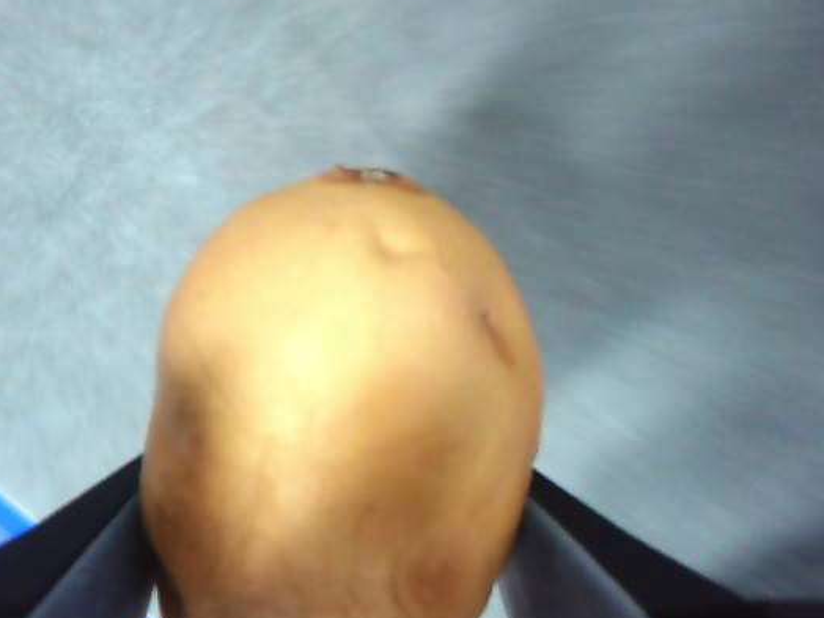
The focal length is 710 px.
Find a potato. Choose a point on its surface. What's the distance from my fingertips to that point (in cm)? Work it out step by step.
Where the fingertips would meet: at (334, 461), depth ≈ 13.4 cm
Potato: at (345, 430), depth ≈ 7.9 cm
Ahead = object depth - fingertip depth = 7.9 - 13.4 = -5.5 cm
Right of the fingertips ≈ 0.1 cm
Down from the fingertips ≈ -1.4 cm
Distance = √(ahead² + right² + down²) = √((-5.5)² + 0.1² + (-1.4)²) = 5.7 cm
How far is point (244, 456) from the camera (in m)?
0.081
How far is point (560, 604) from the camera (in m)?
0.101
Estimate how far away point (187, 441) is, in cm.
8.7
